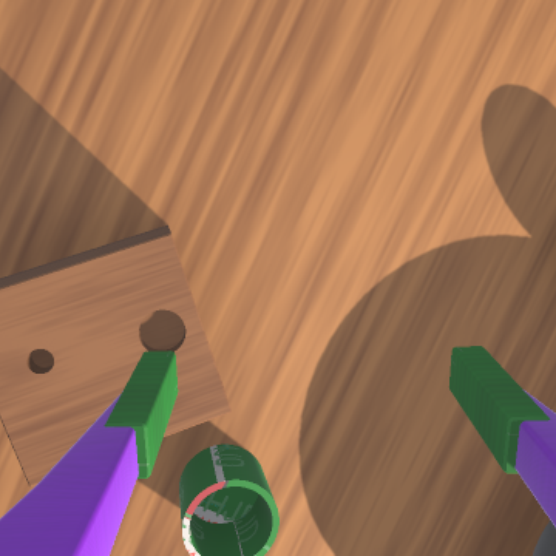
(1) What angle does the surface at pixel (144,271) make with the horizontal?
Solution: 0 degrees.
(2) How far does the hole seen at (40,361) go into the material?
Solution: 0.7 centimetres.
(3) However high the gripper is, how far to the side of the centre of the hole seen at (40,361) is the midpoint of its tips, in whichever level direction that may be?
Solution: 7.2 centimetres.
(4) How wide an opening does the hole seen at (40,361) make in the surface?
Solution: 0.8 centimetres.
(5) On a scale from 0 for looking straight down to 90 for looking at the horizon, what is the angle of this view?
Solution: 14 degrees.
